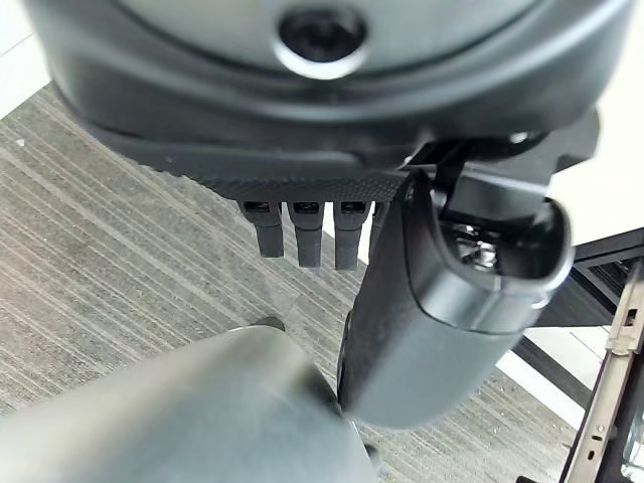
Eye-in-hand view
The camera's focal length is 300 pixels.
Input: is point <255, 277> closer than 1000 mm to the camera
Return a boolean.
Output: True
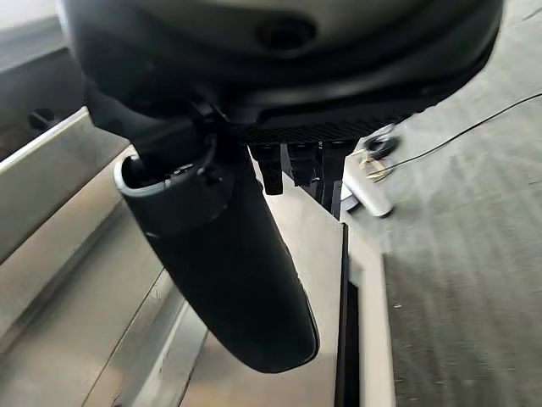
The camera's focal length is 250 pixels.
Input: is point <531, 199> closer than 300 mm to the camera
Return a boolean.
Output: False
